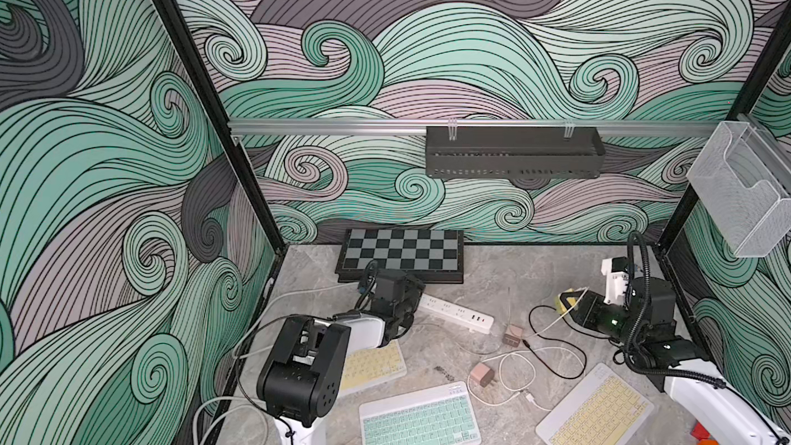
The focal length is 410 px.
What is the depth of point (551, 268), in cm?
118.9
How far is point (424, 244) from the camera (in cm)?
119.4
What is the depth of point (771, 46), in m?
0.833
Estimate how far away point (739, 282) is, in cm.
96.5
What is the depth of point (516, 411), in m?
0.908
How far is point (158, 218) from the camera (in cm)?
77.7
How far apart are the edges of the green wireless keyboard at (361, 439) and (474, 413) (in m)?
0.249
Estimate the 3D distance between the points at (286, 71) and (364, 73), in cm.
16.5
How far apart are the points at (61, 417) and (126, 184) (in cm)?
37.9
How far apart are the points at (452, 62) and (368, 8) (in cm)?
19.4
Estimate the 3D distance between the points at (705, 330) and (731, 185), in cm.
43.9
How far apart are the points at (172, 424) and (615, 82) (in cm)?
118.4
